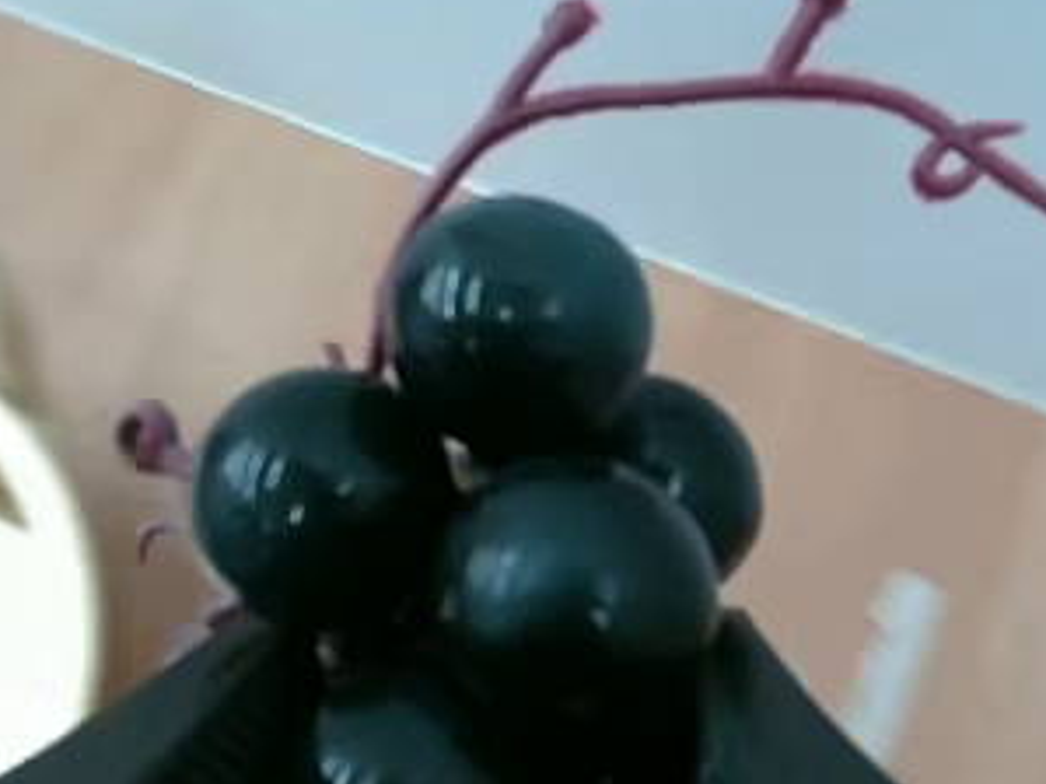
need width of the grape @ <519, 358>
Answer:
2.1 cm wide.
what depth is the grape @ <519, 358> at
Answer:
Maybe 10.5 cm.
